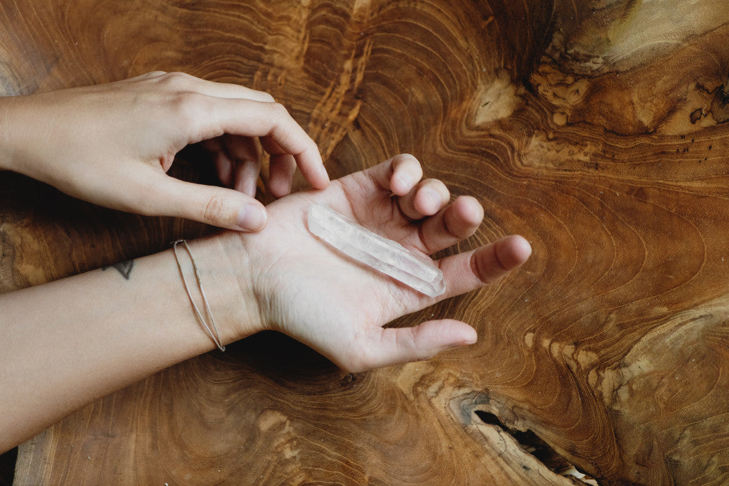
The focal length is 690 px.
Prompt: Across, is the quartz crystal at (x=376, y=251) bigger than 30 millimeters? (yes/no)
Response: No

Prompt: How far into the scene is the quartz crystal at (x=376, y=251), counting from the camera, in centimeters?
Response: Approx. 36 centimeters

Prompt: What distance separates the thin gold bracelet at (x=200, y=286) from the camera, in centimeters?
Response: Approx. 37 centimeters

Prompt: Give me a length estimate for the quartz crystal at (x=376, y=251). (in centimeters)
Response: Approx. 8 centimeters

